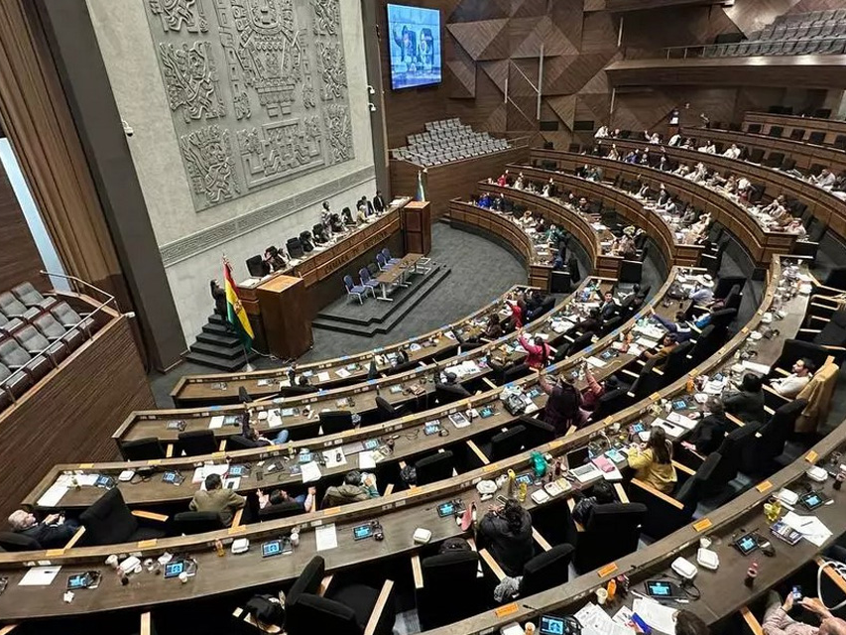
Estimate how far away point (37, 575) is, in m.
4.11
